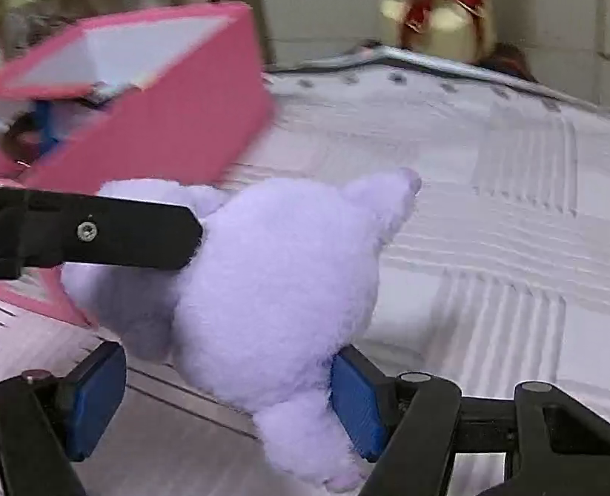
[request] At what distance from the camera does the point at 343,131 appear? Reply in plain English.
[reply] About 46.5 centimeters.
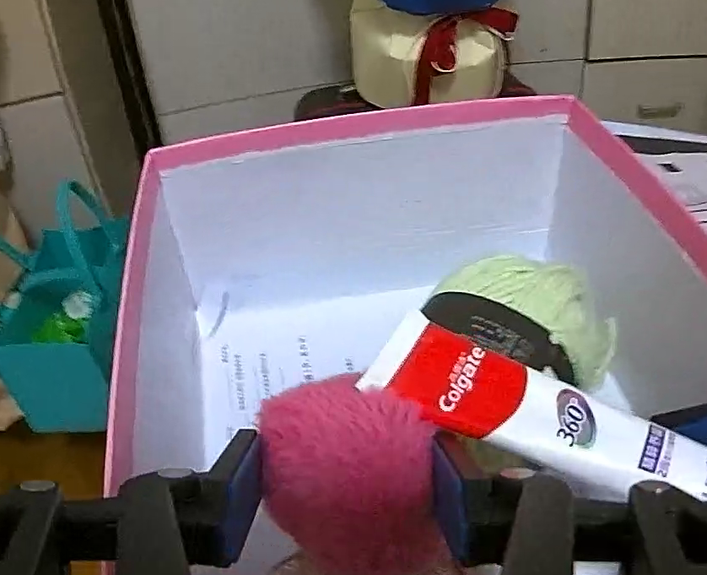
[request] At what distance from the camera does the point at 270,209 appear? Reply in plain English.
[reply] About 29.8 centimeters.
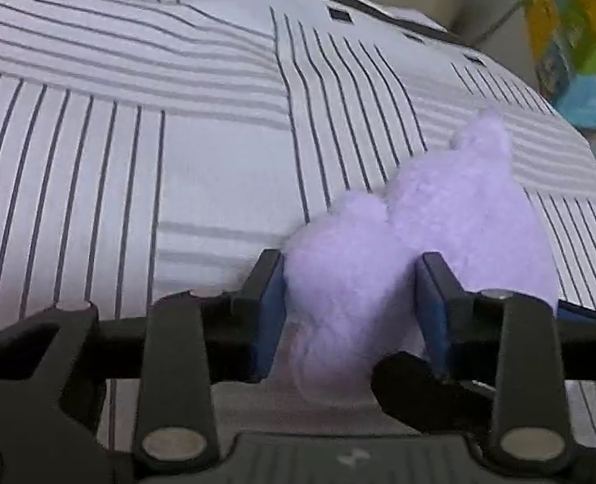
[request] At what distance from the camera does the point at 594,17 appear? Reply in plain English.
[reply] About 55.2 centimeters.
